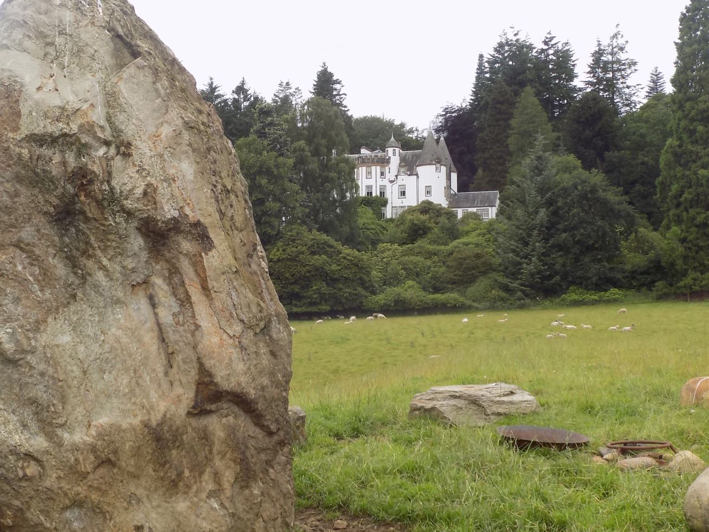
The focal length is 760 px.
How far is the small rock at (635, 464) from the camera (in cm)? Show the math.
Endpoints: (616, 464), (659, 462)
Real span ≈ 37.9 cm
Span in pixels = √((659 − 616)² + (464 − 462)²) = 43 px
Distance from the camera = focal length × real span / span in pixels = 760 × 37.9 / 43 = 669.9 cm
